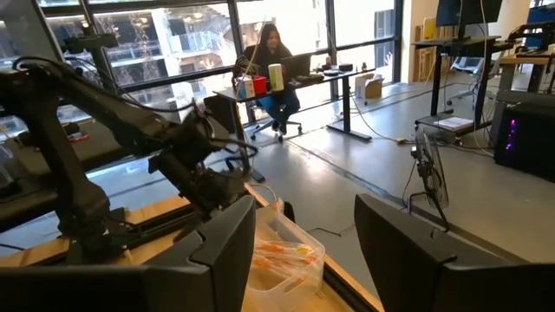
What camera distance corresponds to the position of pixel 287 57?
8.798ft

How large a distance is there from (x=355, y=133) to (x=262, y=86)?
1.467 m

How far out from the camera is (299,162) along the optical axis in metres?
2.931

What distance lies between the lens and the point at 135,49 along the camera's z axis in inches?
125.77

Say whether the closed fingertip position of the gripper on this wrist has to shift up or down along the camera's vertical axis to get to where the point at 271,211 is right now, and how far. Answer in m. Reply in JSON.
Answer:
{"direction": "down", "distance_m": 0.107}

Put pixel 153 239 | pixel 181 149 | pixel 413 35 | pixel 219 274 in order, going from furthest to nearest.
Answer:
pixel 413 35 > pixel 153 239 > pixel 181 149 > pixel 219 274

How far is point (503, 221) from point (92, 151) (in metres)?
2.254

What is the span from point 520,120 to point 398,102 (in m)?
2.313

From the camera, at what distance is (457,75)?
4.422 m

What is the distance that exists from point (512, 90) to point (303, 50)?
260.2 centimetres

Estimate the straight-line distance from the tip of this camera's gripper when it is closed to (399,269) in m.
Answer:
0.042

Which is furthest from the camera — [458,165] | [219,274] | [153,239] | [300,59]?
[300,59]

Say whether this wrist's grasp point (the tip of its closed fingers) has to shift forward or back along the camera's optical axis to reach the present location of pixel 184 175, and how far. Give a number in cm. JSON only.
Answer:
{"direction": "forward", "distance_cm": 34.6}

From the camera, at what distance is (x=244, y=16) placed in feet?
11.624

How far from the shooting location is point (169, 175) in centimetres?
45.6

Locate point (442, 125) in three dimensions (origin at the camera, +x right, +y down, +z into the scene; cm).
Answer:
(169.3, -32.6, 295.2)

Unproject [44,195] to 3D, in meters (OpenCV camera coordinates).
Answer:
(-0.699, 0.116, 0.812)

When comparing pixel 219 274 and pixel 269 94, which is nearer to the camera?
pixel 219 274

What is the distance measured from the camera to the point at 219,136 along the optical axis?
0.452 m

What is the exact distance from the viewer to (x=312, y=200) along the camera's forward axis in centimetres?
226.7

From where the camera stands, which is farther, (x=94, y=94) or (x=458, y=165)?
(x=458, y=165)

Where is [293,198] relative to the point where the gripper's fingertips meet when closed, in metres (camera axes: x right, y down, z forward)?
(0.078, 0.330, 2.220)

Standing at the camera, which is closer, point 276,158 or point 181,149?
point 181,149

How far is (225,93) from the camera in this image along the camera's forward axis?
2.705m

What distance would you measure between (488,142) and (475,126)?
0.750 ft

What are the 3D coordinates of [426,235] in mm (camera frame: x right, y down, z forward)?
(36, 20, 70)

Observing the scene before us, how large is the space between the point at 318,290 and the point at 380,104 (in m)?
4.342
